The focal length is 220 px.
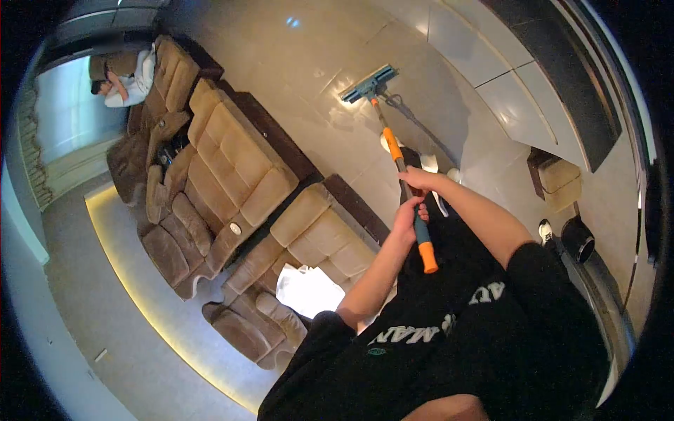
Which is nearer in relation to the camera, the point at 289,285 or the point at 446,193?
the point at 446,193

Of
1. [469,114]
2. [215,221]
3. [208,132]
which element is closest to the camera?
[469,114]

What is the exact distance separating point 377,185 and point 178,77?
1886 mm

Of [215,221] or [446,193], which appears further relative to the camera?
[215,221]

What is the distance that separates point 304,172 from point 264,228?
468mm

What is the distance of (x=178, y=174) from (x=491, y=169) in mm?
2374

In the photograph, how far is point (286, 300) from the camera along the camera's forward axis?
4.950 ft

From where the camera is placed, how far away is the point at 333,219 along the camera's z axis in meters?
1.191

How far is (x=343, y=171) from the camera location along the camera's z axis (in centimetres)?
148.6

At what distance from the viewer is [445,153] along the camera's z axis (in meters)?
1.189

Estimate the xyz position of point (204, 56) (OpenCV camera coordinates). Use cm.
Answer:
(-105.5, -129.8, 119.9)

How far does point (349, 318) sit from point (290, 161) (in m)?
1.082

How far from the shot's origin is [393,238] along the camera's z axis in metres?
0.444

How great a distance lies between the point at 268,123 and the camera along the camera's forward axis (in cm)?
143.9

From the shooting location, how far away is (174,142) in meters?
1.445

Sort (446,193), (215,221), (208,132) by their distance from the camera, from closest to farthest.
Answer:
(446,193) < (208,132) < (215,221)

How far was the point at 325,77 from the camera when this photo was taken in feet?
3.975

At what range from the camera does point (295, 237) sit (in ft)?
4.178

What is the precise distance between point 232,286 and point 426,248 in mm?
1742

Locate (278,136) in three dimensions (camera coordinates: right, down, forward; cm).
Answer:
(-37.9, -53.8, 141.8)

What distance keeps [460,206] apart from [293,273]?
4.000 feet

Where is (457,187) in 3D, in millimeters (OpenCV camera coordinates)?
(255, -52, 387)
